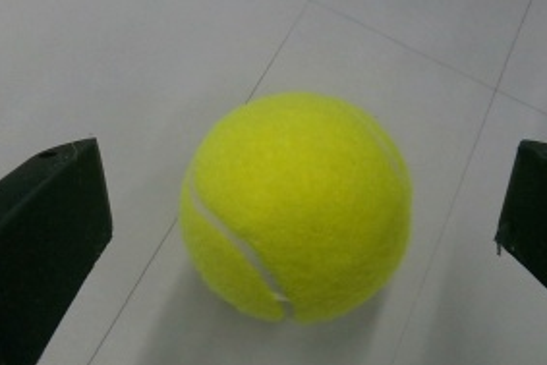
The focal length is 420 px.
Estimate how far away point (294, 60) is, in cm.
18.0
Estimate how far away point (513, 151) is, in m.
0.18
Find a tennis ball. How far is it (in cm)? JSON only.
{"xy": [296, 188], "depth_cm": 9.4}
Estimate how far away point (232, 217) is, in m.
0.10
